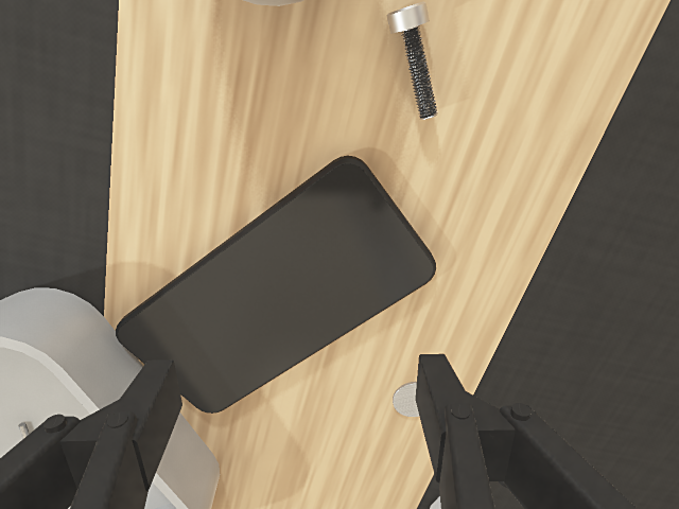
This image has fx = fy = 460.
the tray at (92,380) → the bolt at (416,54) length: 20.4 centimeters
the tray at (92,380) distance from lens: 21.8 centimeters
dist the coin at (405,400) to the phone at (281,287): 10.4 centimeters
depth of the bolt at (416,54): 18.0 centimeters
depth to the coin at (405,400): 26.7 centimeters
